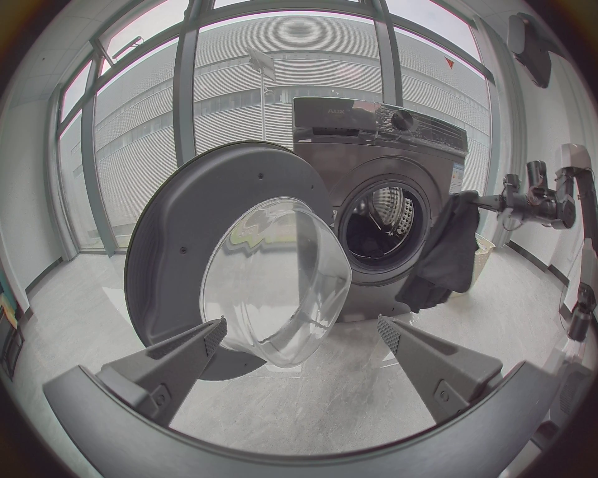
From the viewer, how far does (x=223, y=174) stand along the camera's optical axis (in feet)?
0.529

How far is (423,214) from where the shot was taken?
1.494 ft

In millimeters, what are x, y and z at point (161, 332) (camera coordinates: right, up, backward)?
(-155, -106, -132)

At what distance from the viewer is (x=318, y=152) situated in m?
0.387

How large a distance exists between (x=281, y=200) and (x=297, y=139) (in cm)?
23.3

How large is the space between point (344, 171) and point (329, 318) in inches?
14.50

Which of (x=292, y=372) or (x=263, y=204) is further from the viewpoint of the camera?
(x=292, y=372)

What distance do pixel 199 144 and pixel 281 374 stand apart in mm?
1519

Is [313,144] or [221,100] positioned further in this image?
[221,100]

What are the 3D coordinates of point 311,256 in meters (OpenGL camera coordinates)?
(0.024, -0.036, -0.312)

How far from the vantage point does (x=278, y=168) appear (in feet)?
0.729

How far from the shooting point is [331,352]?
1.844 feet

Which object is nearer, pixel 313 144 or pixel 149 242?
pixel 149 242

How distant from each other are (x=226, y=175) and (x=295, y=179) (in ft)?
0.405

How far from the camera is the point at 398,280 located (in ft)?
1.875

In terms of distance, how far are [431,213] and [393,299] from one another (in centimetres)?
39.4

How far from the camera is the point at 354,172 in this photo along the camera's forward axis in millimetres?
412

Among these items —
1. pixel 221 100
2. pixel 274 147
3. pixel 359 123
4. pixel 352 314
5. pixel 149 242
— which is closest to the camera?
pixel 149 242

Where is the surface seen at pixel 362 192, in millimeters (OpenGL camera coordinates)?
(180, 131, -433)

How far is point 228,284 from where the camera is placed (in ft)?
0.652

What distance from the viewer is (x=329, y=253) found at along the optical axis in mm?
324

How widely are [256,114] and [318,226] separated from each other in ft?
3.760

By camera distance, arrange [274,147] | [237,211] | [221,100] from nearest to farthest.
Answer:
[237,211]
[274,147]
[221,100]
